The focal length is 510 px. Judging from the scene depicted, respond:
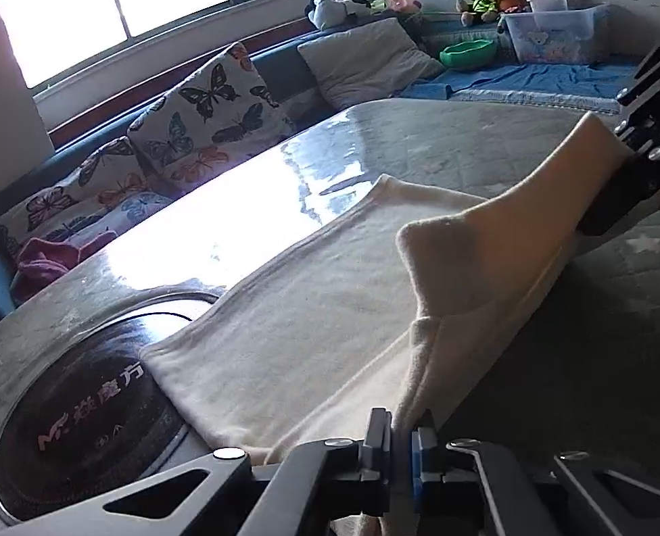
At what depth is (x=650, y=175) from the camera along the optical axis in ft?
0.582

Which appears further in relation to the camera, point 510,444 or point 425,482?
point 510,444

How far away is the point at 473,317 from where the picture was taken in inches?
6.48

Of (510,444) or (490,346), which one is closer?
(490,346)

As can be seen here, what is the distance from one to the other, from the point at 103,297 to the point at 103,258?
0.123m

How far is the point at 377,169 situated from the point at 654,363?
39.2 cm

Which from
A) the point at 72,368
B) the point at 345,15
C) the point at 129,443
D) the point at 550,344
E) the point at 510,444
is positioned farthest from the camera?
the point at 345,15

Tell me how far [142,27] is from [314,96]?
4.047 feet

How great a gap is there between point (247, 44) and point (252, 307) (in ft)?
8.405

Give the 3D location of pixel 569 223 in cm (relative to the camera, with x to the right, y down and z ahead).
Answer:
(9.7, -1.9, 18.8)

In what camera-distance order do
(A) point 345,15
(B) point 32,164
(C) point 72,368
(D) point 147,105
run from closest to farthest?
(C) point 72,368
(B) point 32,164
(D) point 147,105
(A) point 345,15

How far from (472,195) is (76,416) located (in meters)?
0.391

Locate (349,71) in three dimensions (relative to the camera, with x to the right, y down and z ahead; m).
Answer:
(0.070, -0.924, 2.242)

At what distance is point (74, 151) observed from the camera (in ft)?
5.828

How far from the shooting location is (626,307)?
0.847 ft

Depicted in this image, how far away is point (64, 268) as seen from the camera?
1.402 m

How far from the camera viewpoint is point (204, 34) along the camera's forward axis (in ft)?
8.699

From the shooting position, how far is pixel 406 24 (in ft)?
8.085

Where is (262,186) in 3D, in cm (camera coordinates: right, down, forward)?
(-8.8, -10.5, 63.6)

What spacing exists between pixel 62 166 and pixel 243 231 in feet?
5.276

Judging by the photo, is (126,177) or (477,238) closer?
(477,238)

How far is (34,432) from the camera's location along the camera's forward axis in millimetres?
357

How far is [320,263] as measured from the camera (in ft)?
1.329
